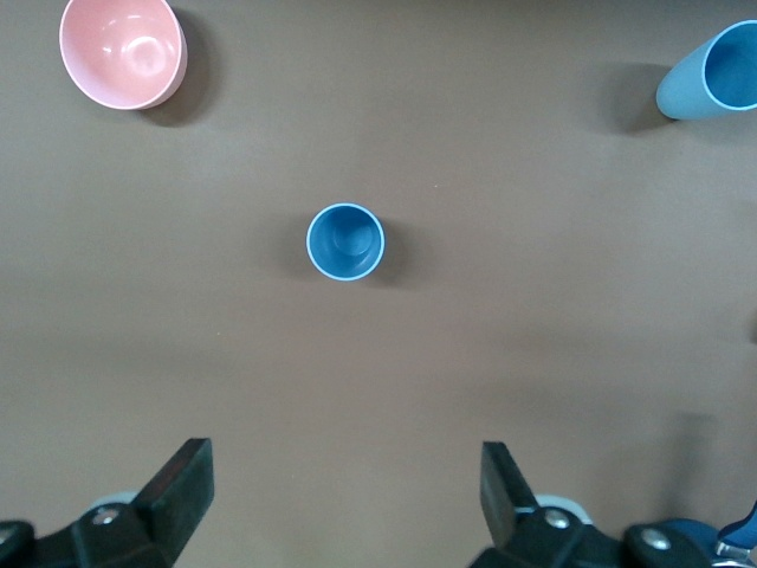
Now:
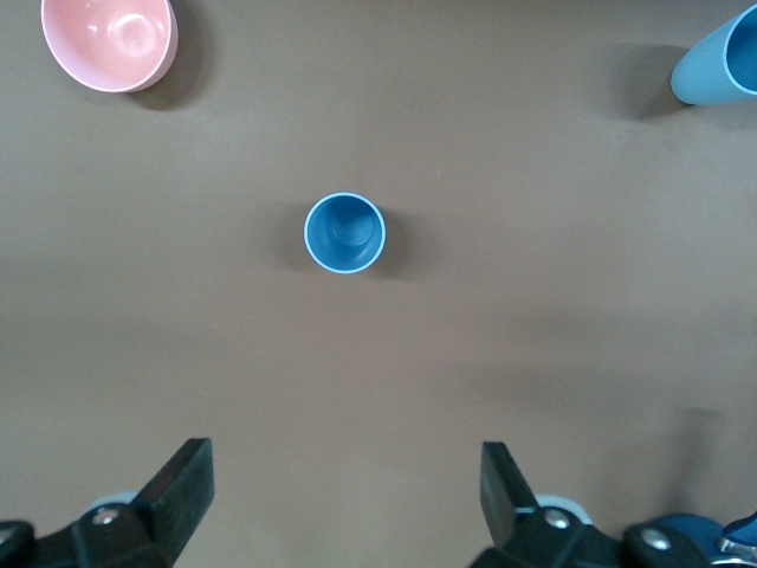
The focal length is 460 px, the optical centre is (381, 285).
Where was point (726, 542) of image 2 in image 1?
[722, 545]
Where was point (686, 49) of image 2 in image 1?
[669, 67]
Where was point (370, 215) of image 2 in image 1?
[370, 226]
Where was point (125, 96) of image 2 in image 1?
[136, 113]
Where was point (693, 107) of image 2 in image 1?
[678, 121]
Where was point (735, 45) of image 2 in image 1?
[713, 64]
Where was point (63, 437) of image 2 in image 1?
[69, 443]
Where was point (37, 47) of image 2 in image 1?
[54, 68]
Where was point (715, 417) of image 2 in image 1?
[707, 421]
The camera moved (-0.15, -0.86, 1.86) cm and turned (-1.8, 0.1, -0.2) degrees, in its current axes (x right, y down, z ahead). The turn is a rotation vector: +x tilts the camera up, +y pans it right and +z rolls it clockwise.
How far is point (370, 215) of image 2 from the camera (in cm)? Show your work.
In image 1: (370, 226)
Lens distortion: small
Corrected for the turn = (370, 226) rotated by (1.8, -0.1, 0.2) degrees = (369, 211)
Disparity in y = 211 - 215 = -4 px, too small to triangulate
Estimated depth ~ 53.6 cm
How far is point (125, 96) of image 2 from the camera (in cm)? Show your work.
In image 1: (136, 113)
Lens distortion: small
Corrected for the turn = (136, 113) rotated by (1.8, -0.1, 0.2) degrees = (133, 95)
Disparity in x = 133 - 125 = 8 px, too small to triangulate
Estimated depth ~ 53.1 cm
